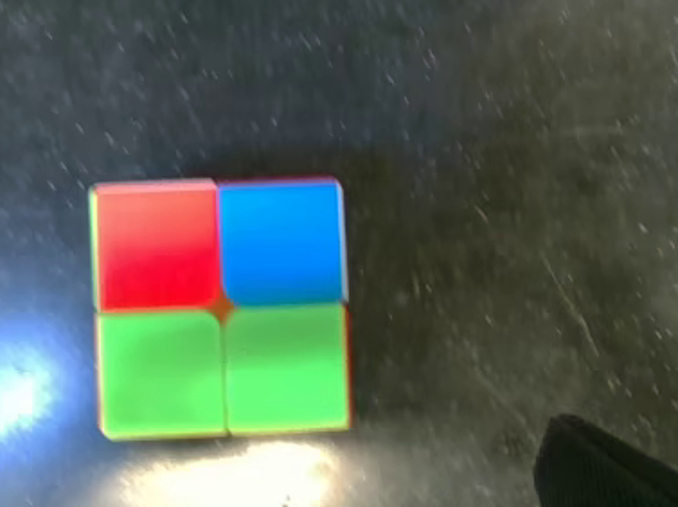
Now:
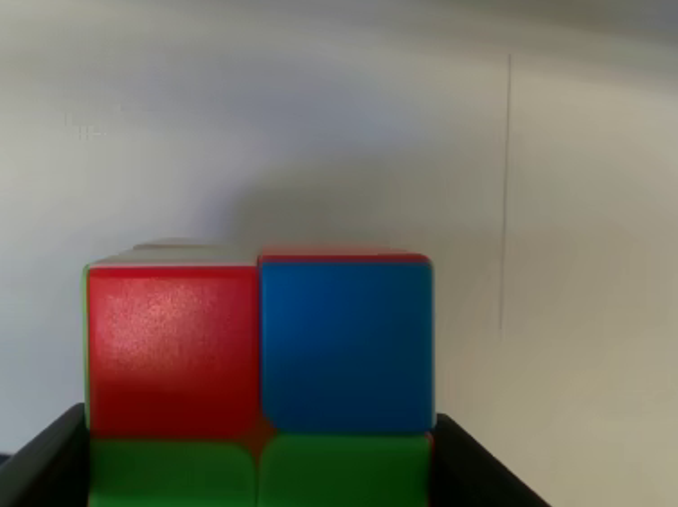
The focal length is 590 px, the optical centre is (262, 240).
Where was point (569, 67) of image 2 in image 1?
out of view
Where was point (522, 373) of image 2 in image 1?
out of view
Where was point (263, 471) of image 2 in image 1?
moved
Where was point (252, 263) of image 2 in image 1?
moved
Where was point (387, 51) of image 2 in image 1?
out of view
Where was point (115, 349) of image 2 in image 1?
moved
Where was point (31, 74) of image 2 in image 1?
out of view
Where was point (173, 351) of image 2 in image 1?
moved
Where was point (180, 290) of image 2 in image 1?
moved
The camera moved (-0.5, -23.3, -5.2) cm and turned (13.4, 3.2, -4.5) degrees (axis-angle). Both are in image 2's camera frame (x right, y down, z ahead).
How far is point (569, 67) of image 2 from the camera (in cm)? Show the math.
Match in image 1: out of view, so can't triangulate
Depth by eye ~ 23.5 cm
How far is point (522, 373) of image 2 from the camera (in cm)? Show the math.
Match in image 1: out of view, so can't triangulate
Depth by eye ~ 21.0 cm
